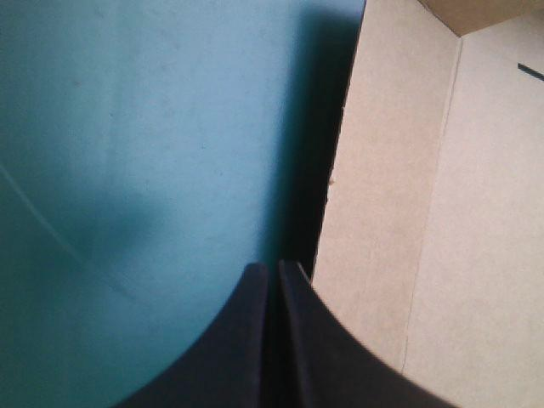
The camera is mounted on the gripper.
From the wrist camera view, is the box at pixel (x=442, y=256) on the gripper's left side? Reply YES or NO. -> NO
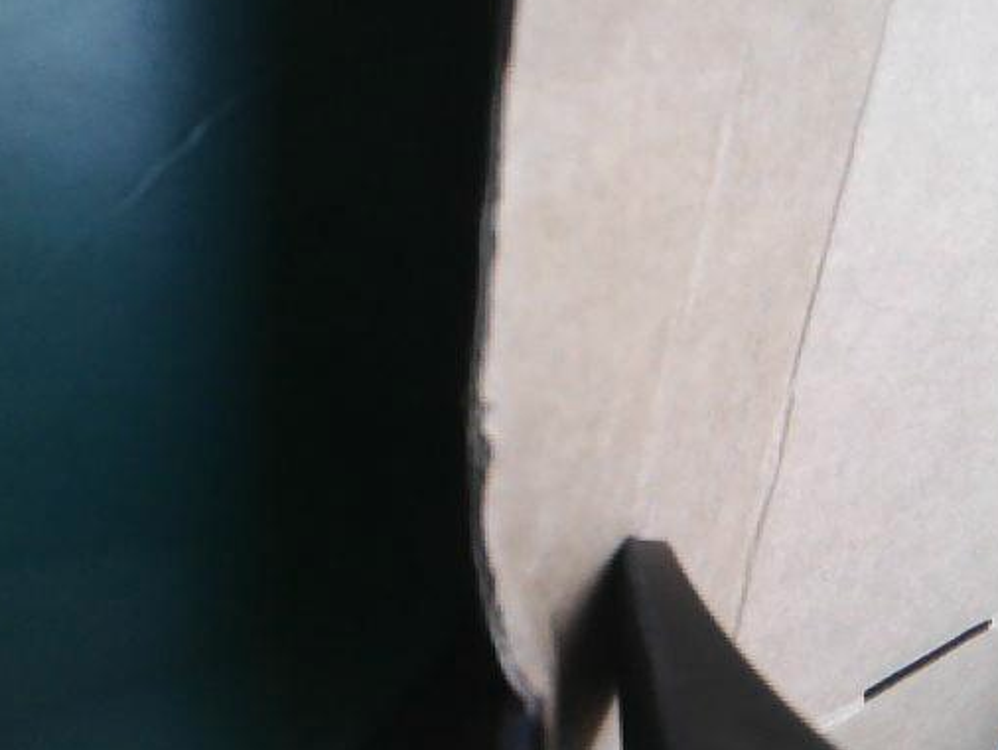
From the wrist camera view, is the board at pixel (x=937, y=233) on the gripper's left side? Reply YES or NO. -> NO
